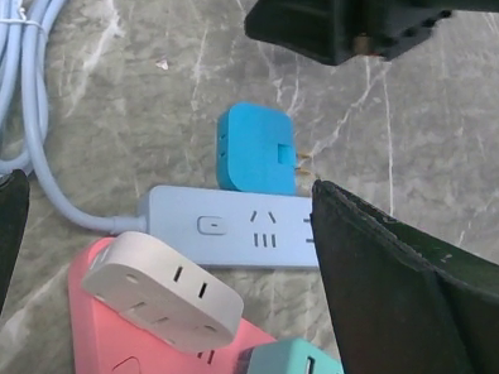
Along the approach direction, how far is the blue plug past the fingertips? Answer in inches. Answer in JSON.
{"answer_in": 4.7}

how far r the fingers from the pale-blue power strip
Answer in inches. Answer in JSON.
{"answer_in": 5.6}

Left or right: which way must the jaws travel to line up with the blue plug? Answer in JSON.
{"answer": "right"}

